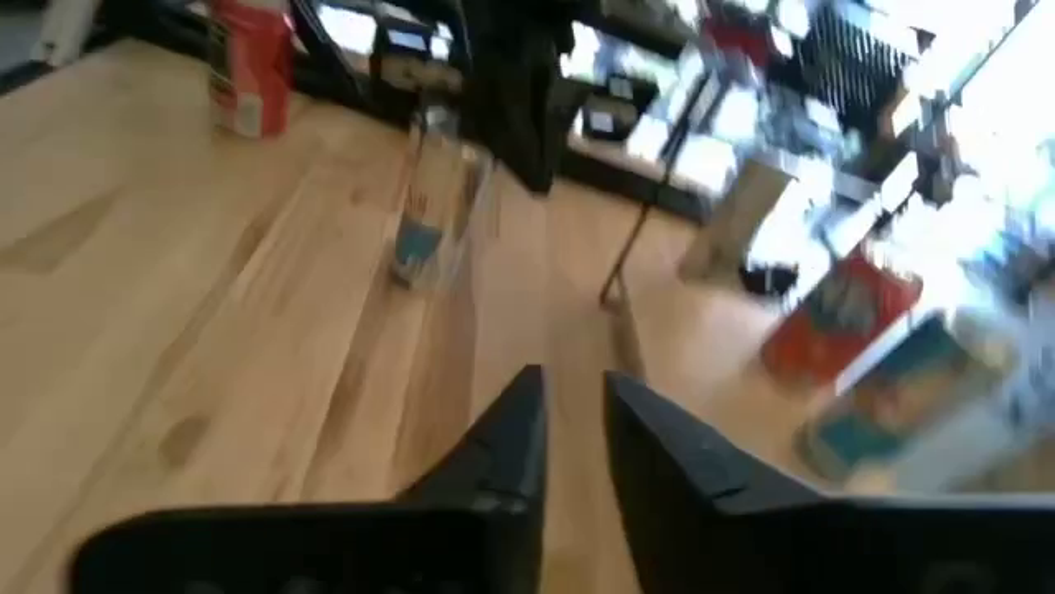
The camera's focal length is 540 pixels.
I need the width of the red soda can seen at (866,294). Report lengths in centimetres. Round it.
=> approx. 5 centimetres
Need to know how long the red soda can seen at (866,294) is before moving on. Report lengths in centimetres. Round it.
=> approx. 12 centimetres
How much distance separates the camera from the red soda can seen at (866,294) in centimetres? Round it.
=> approx. 38 centimetres
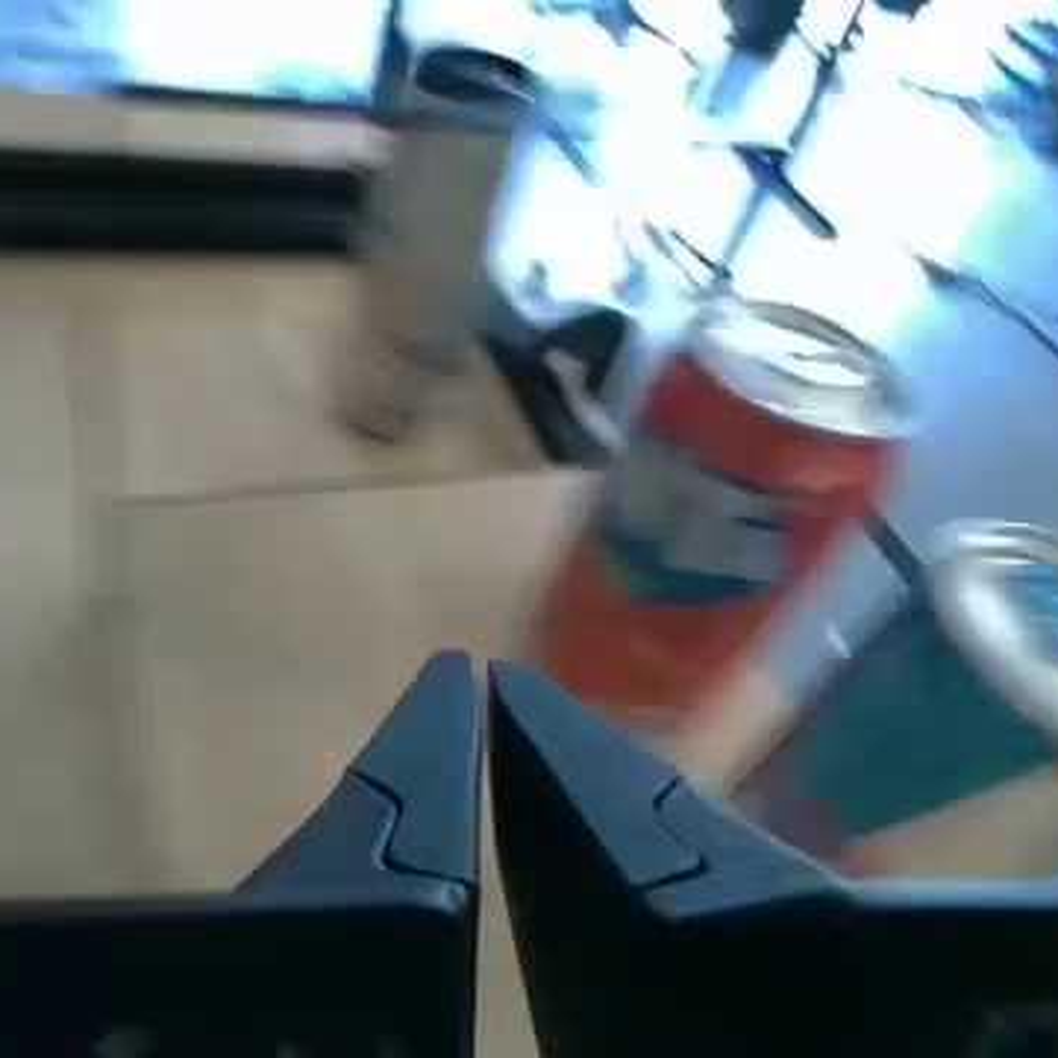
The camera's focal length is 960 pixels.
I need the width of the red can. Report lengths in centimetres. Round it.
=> approx. 6 centimetres
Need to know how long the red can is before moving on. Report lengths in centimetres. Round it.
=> approx. 12 centimetres
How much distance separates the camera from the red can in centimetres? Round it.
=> approx. 22 centimetres
